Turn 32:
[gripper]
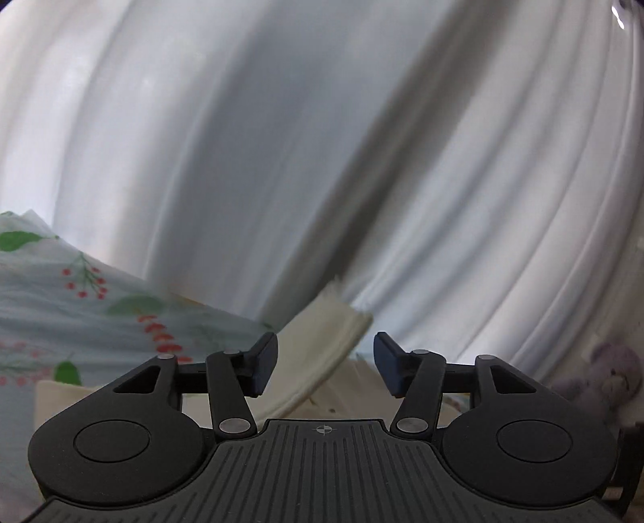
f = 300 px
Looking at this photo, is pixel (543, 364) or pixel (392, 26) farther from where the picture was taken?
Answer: pixel (543, 364)
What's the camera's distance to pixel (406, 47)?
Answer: 13.0 in
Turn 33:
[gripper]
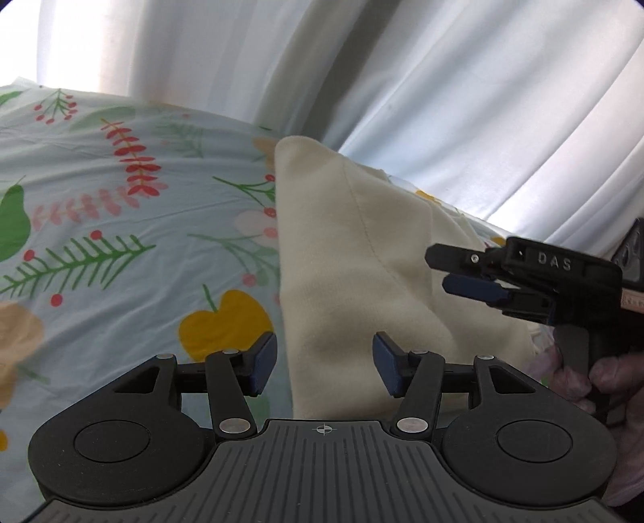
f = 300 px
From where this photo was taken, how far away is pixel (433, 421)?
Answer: 2.4 in
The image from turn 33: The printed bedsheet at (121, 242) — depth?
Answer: 7.4 in
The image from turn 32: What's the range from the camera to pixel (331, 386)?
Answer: 15.1 in
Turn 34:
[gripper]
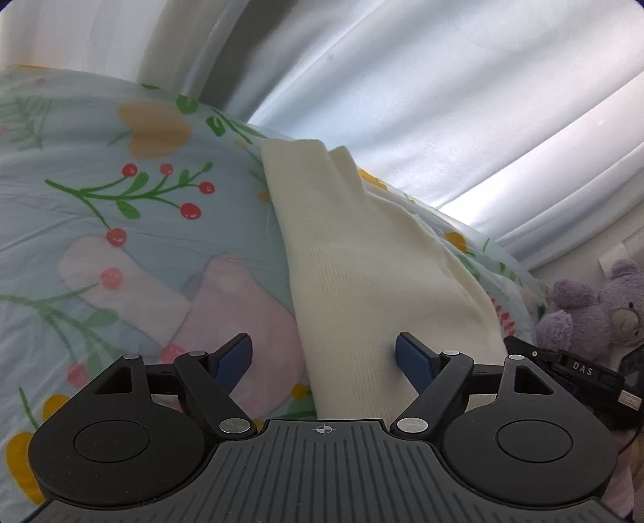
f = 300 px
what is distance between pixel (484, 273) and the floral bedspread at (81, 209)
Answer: 18.4 in
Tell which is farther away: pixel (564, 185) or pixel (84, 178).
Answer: pixel (564, 185)
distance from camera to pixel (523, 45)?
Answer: 8.1 in
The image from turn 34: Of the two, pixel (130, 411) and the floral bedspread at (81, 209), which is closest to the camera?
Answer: pixel (130, 411)
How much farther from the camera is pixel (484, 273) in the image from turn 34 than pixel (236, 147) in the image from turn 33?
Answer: 3.8 in
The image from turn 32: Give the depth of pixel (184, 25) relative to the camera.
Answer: 10.2 in
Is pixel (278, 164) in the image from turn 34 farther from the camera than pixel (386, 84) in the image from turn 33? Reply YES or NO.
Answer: NO
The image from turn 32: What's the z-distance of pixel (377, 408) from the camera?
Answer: 15.4 in
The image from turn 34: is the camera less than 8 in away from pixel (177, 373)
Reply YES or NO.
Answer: YES
